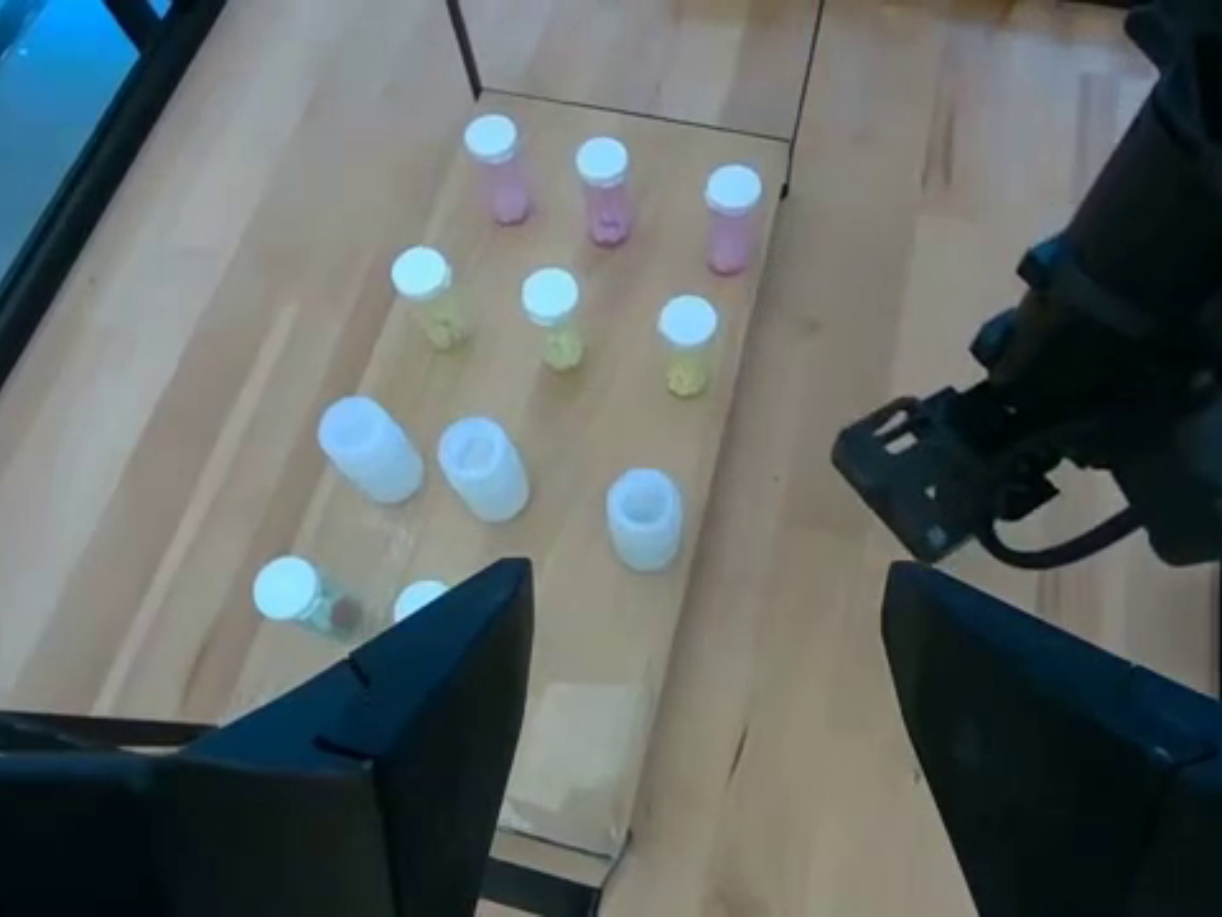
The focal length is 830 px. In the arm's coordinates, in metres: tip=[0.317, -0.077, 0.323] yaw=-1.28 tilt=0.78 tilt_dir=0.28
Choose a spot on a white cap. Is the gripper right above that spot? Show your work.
White cap: at (602, 156)
Going straight down, the gripper lands at: (650, 781)
Gap right in the picture ~ -0.026 m
Gap up in the picture ~ 0.290 m
Picture right, in the arm's axes = (cos(yaw), sin(yaw)) = (cos(-1.28), sin(-1.28)) = (0.287, -0.958)
Picture up, in the arm's axes = (-sin(yaw), cos(yaw)) = (0.958, 0.287)
Move = gap right * picture right + gap up * picture up = -0.026 * (0.287, -0.958) + 0.290 * (0.958, 0.287) = (0.270, 0.108) m
Target = tip + move = (0.317, -0.077) + (0.270, 0.108) = (0.587, 0.031) m
Length of the move = sqrt(0.270**2 + 0.108**2) = 0.291 m
Lined up (within 0.02 m)? 0.291 >= 0.02, so no
